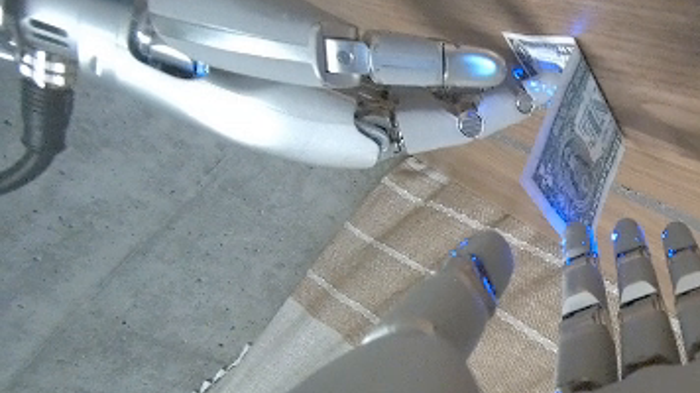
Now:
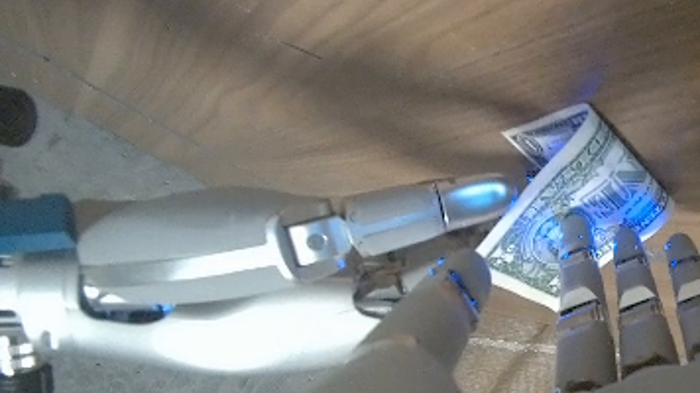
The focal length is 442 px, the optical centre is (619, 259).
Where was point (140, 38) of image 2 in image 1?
out of view
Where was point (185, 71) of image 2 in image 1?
out of view
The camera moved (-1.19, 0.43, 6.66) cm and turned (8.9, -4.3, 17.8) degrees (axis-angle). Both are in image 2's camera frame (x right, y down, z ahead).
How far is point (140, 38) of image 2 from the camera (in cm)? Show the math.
Match in image 1: out of view, so can't triangulate
Estimated depth: about 29.0 cm
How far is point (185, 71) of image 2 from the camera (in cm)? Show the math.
Match in image 1: out of view, so can't triangulate
Estimated depth: about 31.2 cm
